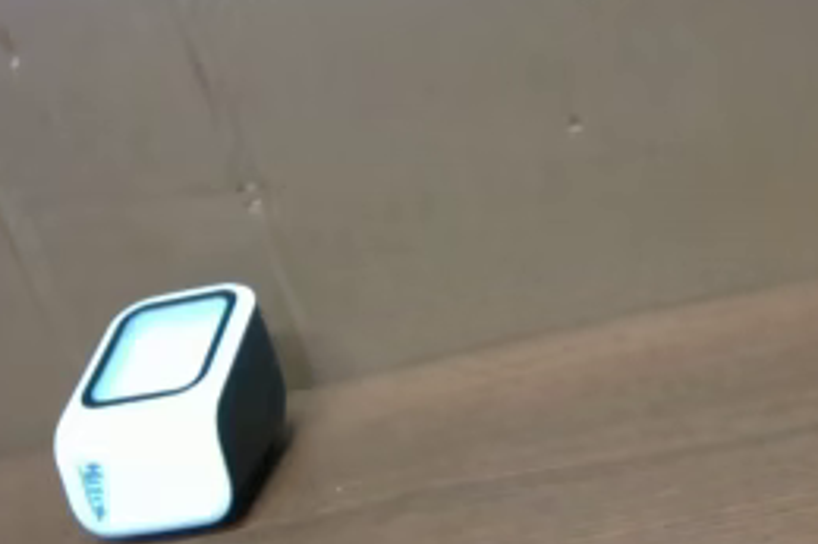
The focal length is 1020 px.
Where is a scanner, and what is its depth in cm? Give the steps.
Pixel: (165, 413)
Edge pixels: (54, 438), (285, 391)
Size in the image = √((285 - 54)² + (438 - 391)²) = 236 px
Real size ≈ 11.9 cm
Distance from the camera = focal length · real size / size in the image = 1020 · 11.9 / 236 = 51.4 cm
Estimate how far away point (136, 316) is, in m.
0.562
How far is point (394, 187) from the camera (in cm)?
59.3
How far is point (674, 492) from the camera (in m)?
0.447
